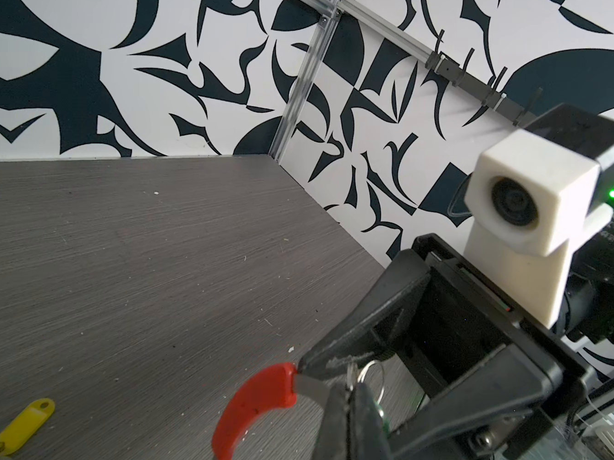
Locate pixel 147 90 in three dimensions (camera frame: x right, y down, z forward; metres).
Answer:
(-0.311, -0.261, 0.659)

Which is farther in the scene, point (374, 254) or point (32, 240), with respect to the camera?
point (374, 254)

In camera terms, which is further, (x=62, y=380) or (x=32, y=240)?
(x=32, y=240)

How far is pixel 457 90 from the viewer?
0.660 m

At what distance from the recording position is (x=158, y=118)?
713 millimetres

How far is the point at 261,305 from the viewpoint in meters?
0.543

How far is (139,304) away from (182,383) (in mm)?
125

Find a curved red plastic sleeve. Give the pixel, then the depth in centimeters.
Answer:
[252, 411], 14.4 centimeters

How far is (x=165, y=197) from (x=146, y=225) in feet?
0.292

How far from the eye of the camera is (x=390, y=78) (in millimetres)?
753

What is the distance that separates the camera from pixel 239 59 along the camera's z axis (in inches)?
29.38

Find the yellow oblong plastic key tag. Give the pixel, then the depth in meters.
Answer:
(23,425), 0.329 meters

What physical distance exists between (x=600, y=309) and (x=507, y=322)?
12.4 cm

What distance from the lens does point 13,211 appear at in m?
0.496

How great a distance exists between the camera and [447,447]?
5.22 inches

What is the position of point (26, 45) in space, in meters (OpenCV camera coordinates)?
(-0.406, -0.254, 0.511)

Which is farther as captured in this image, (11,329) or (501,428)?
(11,329)

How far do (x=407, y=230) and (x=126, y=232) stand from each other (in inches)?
24.32

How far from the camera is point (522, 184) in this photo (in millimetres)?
99
